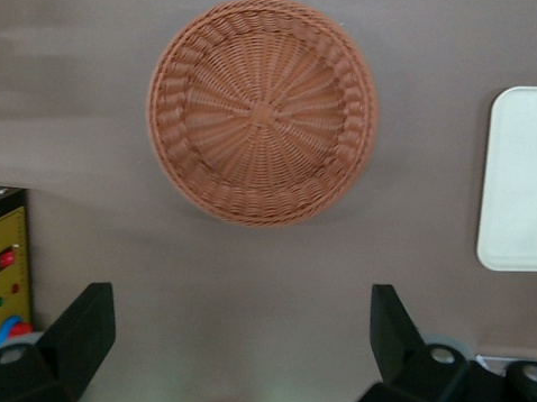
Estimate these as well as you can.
Query: Tell me the along-axis distance from the gripper's tips to the whole basket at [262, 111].
Result: 44.0 centimetres
Query: tell me up or down in the wrist image to point at the whole basket
Result: Up
